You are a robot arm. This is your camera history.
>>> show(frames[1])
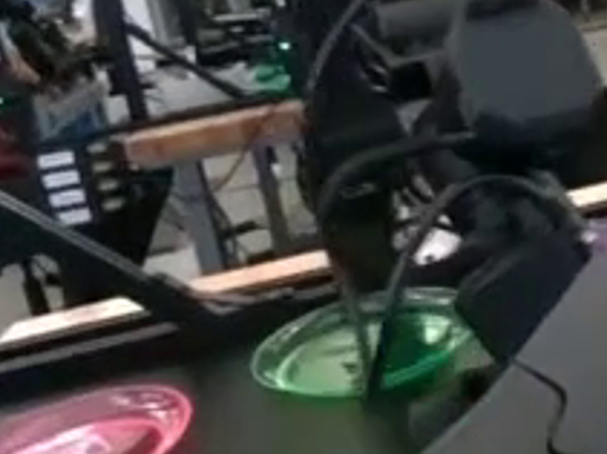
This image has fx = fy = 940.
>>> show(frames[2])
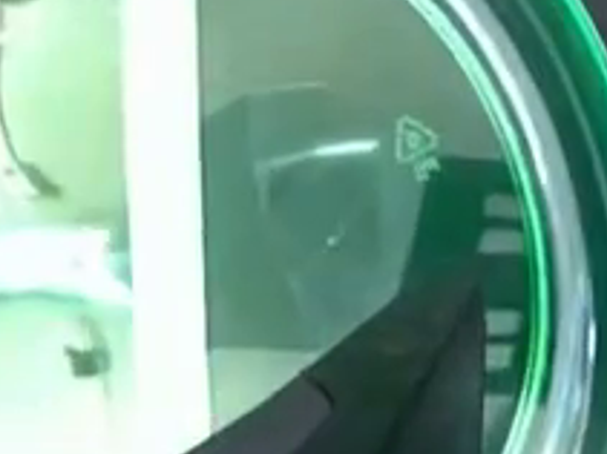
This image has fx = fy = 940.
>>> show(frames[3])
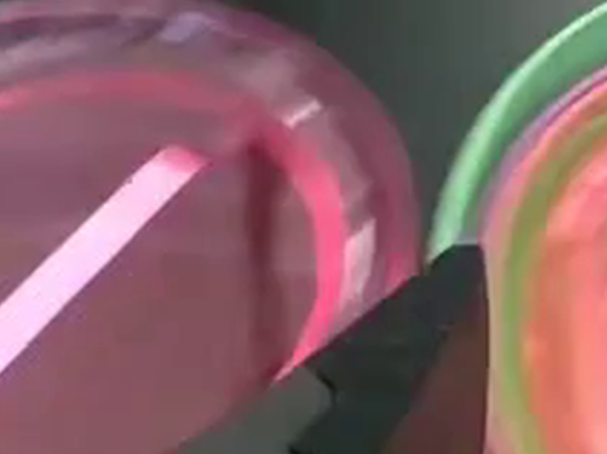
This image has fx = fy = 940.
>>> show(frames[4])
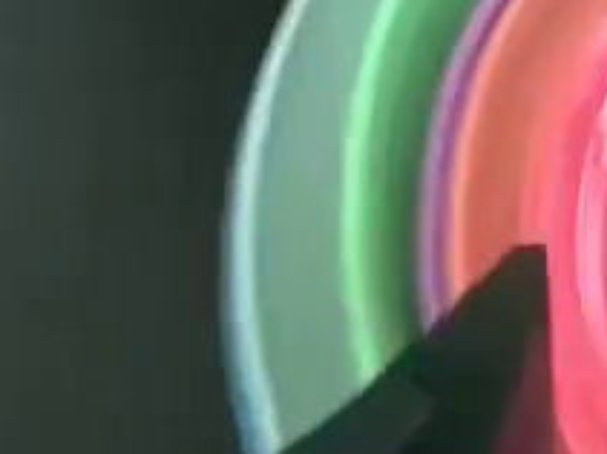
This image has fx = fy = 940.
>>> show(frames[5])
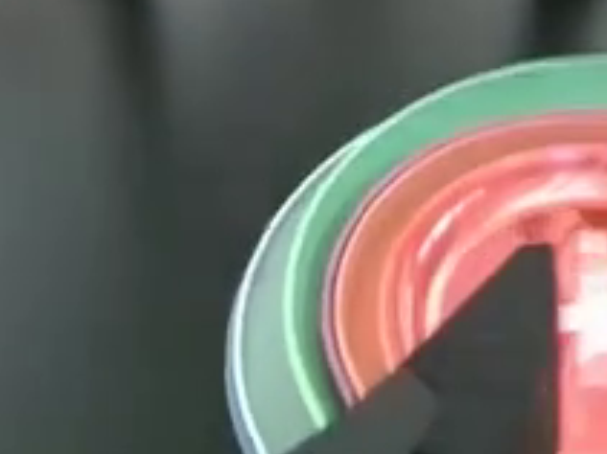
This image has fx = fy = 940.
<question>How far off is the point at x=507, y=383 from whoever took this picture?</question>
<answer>0.071 meters.</answer>
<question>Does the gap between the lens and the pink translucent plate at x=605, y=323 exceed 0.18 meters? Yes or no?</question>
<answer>Yes.</answer>
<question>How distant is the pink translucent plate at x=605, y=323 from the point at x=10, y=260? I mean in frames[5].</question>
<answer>0.254 meters.</answer>
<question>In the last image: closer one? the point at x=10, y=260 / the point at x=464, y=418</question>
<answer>The point at x=464, y=418.</answer>
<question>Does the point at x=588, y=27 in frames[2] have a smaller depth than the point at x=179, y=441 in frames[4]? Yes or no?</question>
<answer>Yes.</answer>
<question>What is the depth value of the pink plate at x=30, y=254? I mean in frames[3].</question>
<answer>0.255 meters.</answer>
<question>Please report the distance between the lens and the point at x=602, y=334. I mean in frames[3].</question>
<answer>0.225 meters.</answer>
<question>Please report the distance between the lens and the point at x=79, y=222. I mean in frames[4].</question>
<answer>0.212 meters.</answer>
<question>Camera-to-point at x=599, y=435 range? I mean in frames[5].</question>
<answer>0.288 meters.</answer>
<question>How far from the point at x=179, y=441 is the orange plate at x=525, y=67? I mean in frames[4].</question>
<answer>0.098 meters.</answer>
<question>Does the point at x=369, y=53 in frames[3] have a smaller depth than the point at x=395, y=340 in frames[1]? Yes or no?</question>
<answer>Yes.</answer>
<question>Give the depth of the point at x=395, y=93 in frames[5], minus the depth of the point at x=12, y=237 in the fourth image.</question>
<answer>0.283 meters.</answer>
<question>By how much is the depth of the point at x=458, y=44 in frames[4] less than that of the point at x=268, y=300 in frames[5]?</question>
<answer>0.194 meters.</answer>
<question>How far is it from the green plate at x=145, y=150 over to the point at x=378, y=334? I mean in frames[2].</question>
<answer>0.071 meters.</answer>
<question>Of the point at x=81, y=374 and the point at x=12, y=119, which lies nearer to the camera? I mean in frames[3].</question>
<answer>The point at x=81, y=374.</answer>
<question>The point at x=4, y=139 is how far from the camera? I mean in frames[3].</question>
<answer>0.275 meters.</answer>
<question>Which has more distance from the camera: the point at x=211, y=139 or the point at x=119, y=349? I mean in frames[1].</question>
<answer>The point at x=211, y=139.</answer>
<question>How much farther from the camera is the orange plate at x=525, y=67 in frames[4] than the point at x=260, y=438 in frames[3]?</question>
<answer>0.105 meters.</answer>
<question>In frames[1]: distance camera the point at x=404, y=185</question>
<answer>0.748 meters.</answer>
